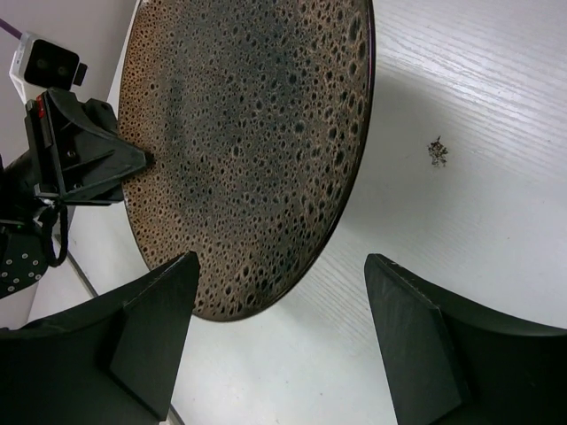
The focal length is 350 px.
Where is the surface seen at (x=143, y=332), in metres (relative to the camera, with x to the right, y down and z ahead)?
(-0.037, 0.033, 0.094)

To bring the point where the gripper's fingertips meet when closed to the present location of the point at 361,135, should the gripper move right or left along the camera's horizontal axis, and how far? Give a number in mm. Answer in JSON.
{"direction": "right", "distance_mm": 30}

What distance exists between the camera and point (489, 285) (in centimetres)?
25.3

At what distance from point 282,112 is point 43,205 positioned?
0.936ft

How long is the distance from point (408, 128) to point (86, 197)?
10.78 inches

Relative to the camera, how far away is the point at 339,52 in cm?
14.7

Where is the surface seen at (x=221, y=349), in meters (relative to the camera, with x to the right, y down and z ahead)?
(-0.070, 0.163, 0.411)

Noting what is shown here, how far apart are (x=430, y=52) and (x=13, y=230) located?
0.406 meters

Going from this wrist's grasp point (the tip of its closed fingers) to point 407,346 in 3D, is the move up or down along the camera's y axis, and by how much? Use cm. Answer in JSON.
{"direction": "down", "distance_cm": 1.8}

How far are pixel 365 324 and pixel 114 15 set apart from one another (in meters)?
0.551

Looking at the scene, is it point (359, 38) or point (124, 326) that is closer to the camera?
point (124, 326)

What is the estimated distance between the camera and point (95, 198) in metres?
0.305

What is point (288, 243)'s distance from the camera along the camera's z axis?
0.172 meters

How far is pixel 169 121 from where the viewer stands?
26.2cm

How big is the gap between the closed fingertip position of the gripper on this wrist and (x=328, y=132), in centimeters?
6.0

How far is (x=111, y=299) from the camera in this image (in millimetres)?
92

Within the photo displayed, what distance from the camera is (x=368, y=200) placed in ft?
1.003

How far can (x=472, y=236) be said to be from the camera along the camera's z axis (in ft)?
0.848

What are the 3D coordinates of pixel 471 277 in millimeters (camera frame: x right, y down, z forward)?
(143, 50, 259)

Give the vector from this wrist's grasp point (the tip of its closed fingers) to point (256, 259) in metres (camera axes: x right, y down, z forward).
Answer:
(-0.013, 0.005, 0.040)

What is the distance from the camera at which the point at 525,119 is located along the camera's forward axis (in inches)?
9.41

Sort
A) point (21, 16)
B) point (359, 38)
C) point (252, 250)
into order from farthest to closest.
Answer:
1. point (21, 16)
2. point (252, 250)
3. point (359, 38)

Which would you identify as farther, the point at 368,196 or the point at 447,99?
the point at 368,196

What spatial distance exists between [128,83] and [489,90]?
0.278 m

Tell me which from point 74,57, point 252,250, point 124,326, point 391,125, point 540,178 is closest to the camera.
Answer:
point 124,326

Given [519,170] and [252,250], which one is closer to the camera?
[252,250]
